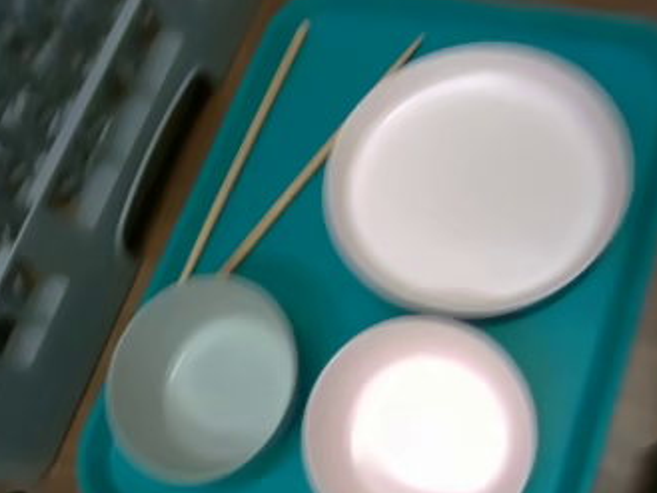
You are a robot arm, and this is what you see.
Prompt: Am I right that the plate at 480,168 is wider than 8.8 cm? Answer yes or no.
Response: Yes

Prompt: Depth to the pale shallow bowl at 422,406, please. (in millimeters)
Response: 369 mm

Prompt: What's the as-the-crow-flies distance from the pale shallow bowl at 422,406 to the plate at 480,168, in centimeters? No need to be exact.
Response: 16 cm

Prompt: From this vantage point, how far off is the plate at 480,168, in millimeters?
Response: 421 mm

